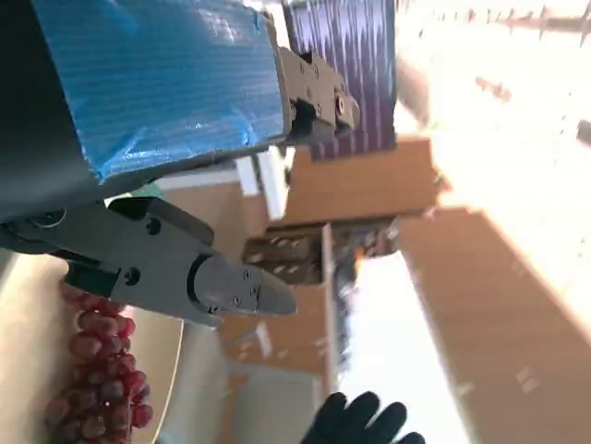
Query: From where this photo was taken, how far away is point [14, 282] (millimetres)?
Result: about 260 millimetres
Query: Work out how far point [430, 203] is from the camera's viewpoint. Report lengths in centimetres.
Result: about 361.8 centimetres
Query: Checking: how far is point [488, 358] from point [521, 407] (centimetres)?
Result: about 28.0 centimetres
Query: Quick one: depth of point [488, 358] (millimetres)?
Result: about 1992 millimetres
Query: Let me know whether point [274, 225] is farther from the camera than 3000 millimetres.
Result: yes
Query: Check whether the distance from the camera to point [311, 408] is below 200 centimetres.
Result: yes
